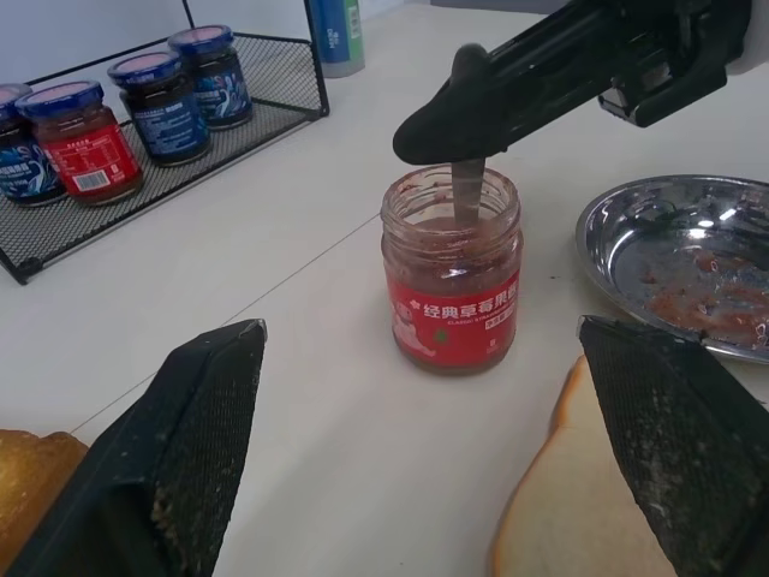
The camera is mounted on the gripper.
### Would pushing the jam jar at column 156, row 95 to the right, as seen from the camera, move it toward the small jar at column 452, row 275?
1: yes
2: no
1

### Would a gripper moving from the small jar at column 452, row 275 to the jam jar at column 156, row 95 need to go rightward in the frame?
1: no
2: yes
1

### Is the sign of range_to(the jam jar at column 156, row 95) minus range_to(the small jar at column 452, row 275) negative or positive?
1: negative
2: positive
2

